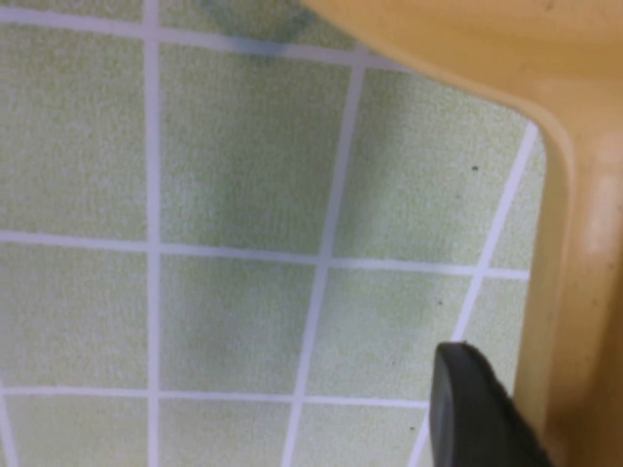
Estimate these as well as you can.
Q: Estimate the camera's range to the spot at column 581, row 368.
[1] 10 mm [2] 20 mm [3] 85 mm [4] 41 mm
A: 3
